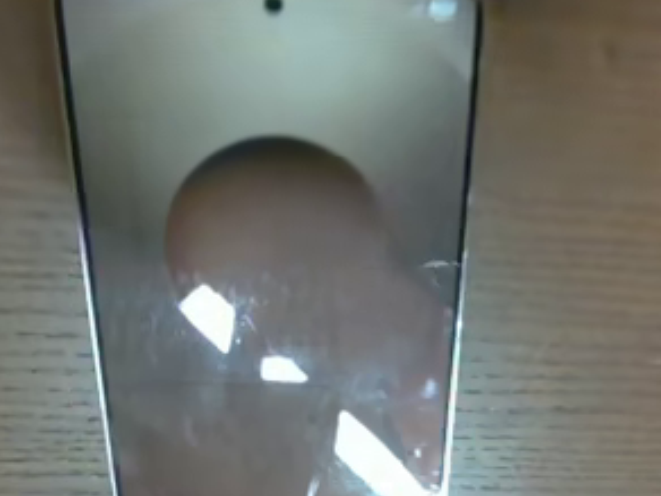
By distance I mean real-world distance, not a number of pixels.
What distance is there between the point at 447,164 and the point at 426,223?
0.01 m

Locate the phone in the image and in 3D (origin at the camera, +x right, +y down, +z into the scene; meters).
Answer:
(272, 311), at (-0.011, 0.013, 0.149)

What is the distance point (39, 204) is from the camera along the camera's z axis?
0.15 m

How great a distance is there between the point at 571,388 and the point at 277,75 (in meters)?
0.10

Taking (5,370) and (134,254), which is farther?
(5,370)

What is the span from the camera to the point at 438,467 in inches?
6.57

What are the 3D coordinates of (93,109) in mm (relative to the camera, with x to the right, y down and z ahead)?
(-41, -24, 134)

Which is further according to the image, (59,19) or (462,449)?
(462,449)

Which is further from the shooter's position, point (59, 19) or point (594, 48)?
point (594, 48)

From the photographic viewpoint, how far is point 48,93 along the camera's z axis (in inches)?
5.77

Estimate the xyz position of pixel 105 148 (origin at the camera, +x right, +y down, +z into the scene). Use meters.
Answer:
(-0.040, -0.018, 0.136)

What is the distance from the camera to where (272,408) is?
0.511ft

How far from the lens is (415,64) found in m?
0.14

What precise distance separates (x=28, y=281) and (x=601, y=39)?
0.13 meters

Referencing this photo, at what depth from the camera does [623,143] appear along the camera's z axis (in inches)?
6.22

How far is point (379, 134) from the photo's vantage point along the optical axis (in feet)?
0.46

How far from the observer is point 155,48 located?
0.433ft

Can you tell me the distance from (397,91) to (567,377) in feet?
0.28
